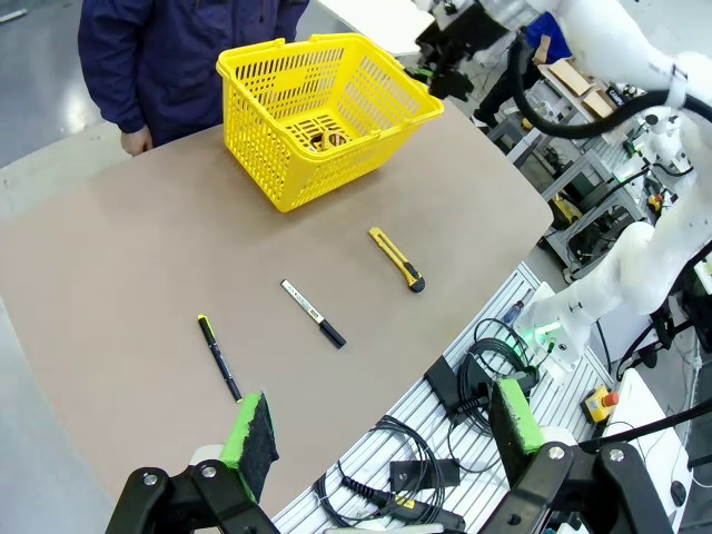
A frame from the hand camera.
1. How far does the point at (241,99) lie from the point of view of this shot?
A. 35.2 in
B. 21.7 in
B.
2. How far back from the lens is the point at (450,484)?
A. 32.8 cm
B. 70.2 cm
B.
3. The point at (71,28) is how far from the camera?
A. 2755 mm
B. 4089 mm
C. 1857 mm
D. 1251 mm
C.
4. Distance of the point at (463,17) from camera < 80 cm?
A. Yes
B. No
A.
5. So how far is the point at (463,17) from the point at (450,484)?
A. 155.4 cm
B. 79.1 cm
B.
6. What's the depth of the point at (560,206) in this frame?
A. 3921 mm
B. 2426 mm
B.
